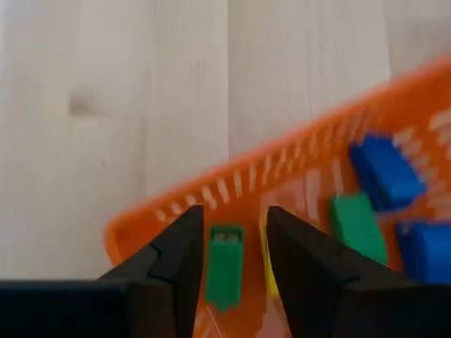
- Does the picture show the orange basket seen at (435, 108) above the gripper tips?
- yes
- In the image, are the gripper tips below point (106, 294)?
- no
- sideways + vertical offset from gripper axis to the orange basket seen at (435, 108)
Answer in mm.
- right: 87 mm, up: 34 mm
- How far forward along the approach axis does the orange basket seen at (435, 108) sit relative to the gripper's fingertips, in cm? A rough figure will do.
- about 4 cm
